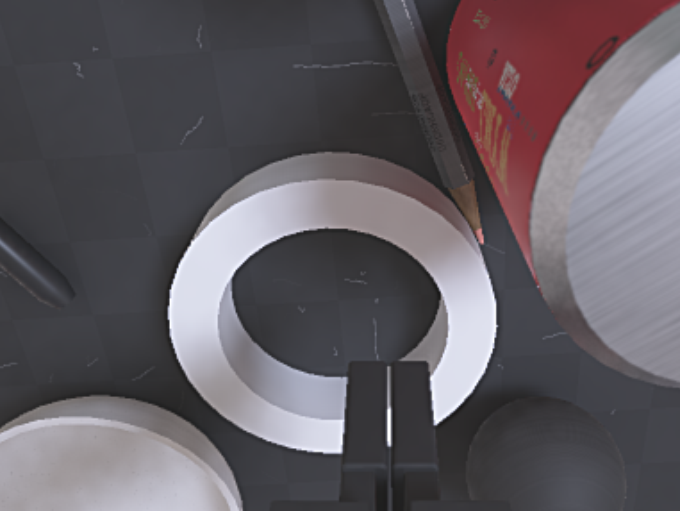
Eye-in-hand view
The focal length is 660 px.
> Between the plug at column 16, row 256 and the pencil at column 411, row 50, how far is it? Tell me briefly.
About 14.5 cm, straight-line.
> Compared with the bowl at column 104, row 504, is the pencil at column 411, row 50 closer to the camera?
Yep.
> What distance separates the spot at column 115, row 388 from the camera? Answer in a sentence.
It's 26.3 cm away.
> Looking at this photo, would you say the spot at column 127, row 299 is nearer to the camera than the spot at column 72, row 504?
Yep.
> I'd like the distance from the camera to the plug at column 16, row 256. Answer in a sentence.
It's about 22.4 cm away.
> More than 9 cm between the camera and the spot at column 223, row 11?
Yep.
